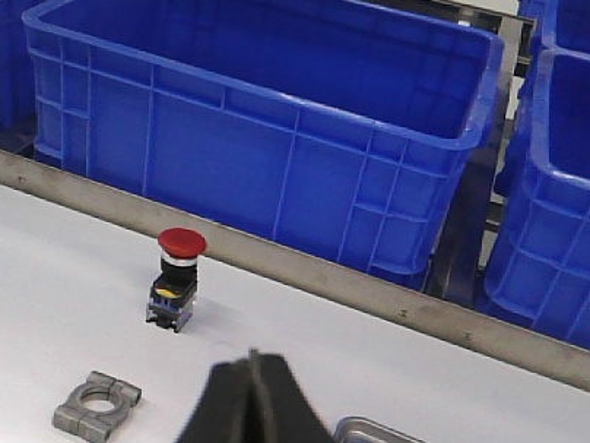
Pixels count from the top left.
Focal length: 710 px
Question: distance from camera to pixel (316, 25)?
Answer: 84.1cm

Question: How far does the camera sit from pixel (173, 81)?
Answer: 61.7cm

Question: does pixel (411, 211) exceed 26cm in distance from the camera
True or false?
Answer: True

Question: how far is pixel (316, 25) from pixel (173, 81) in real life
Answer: 28.1cm

